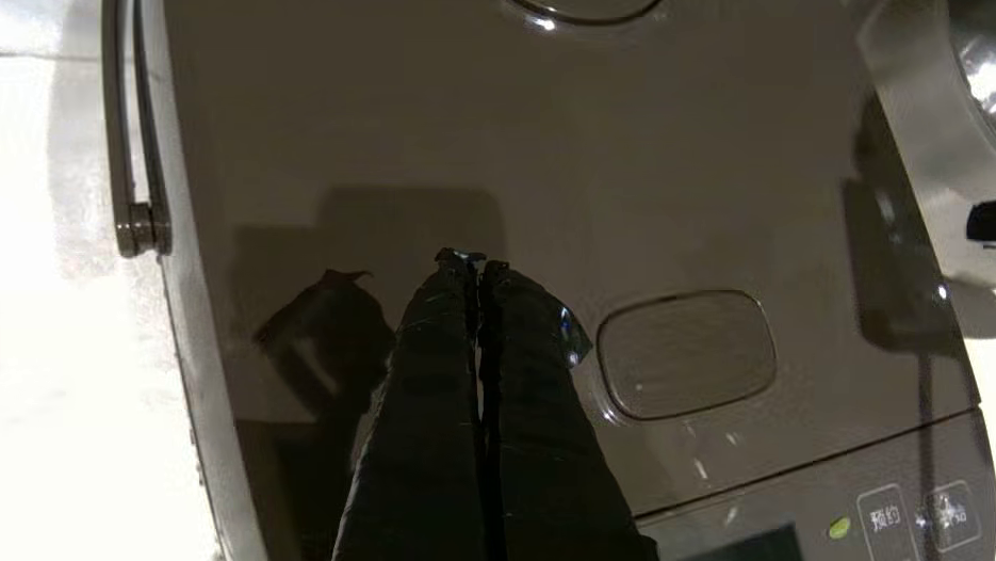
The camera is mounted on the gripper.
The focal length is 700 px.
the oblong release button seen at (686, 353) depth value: 18.4 centimetres
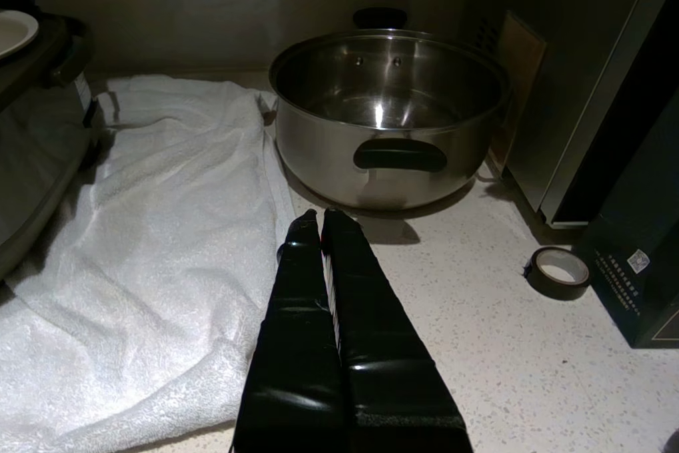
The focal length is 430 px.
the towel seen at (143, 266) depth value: 41.0 centimetres
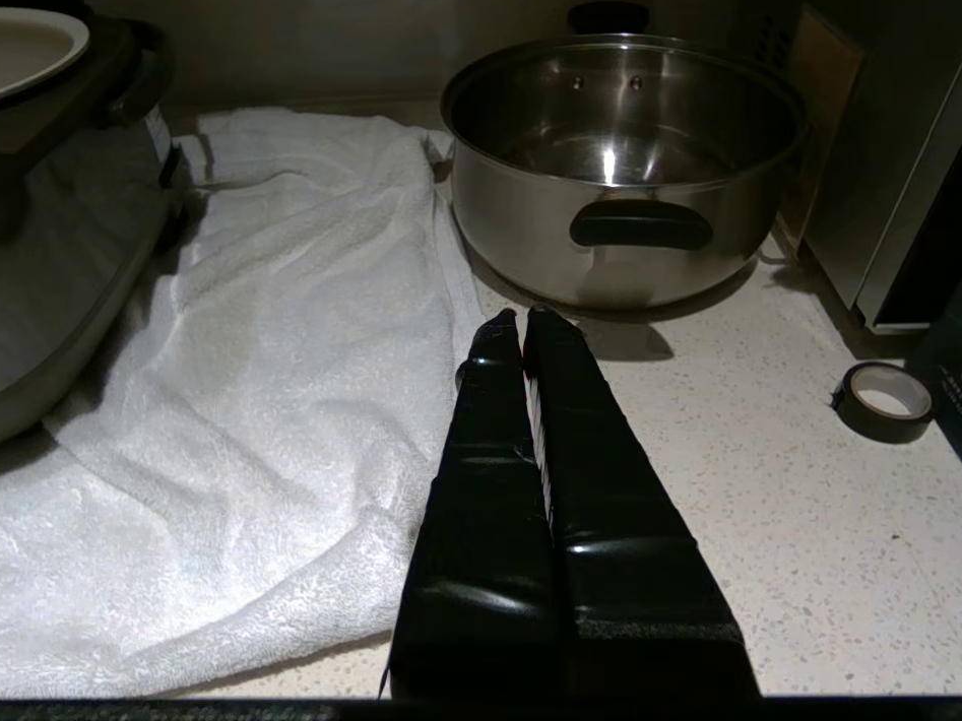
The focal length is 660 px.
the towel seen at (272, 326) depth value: 46.0 centimetres
